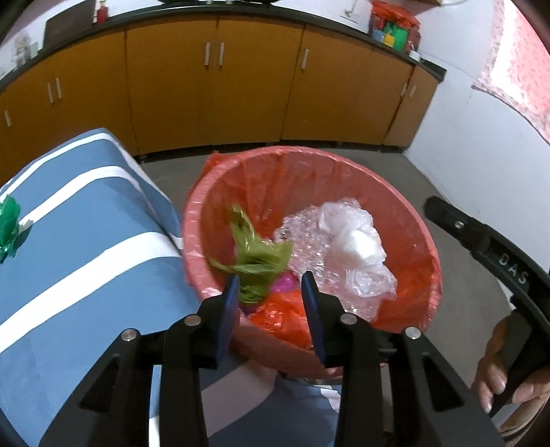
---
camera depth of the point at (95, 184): 7 inches.
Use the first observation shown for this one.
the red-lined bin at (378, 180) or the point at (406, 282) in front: The point at (406, 282).
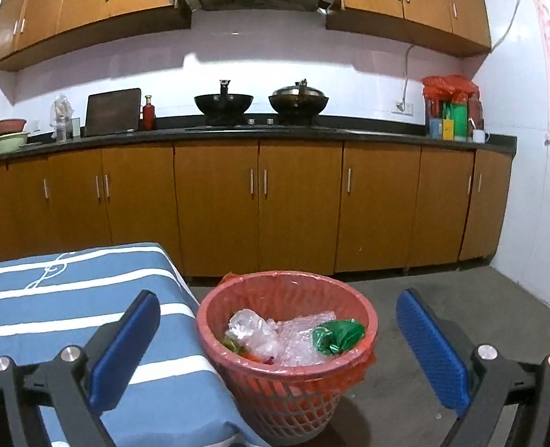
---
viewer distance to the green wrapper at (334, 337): 16 inches.
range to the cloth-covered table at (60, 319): 14 inches.
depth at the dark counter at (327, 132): 47 inches.
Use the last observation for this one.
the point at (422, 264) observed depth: 57 inches.
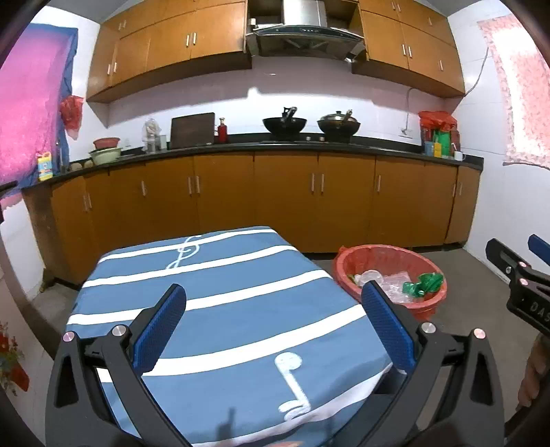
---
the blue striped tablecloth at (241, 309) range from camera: 13 inches.
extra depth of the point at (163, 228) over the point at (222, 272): 36 inches.
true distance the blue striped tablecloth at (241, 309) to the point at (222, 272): 5 inches.
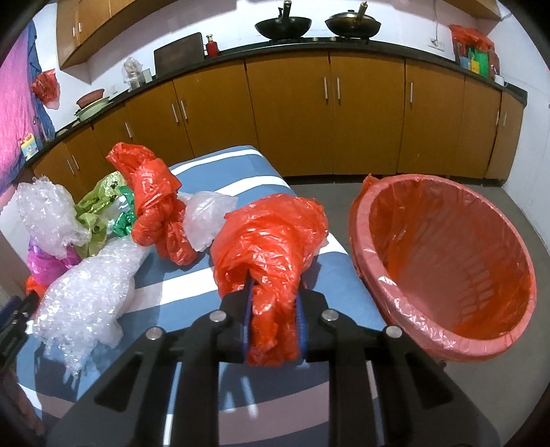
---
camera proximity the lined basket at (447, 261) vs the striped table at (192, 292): The striped table.
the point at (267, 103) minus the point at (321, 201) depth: -7 inches.
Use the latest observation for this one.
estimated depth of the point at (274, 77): 31 inches.
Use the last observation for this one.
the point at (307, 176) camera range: 48 inches.
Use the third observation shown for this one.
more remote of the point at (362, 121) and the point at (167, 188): The point at (362, 121).
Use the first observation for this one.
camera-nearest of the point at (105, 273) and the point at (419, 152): The point at (105, 273).
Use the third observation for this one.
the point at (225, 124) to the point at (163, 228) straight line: 39 inches.
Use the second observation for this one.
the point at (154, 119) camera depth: 63 inches.
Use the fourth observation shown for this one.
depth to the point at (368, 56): 25 inches.
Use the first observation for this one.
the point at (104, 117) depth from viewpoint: 26 inches.
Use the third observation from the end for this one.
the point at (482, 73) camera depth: 55 inches.
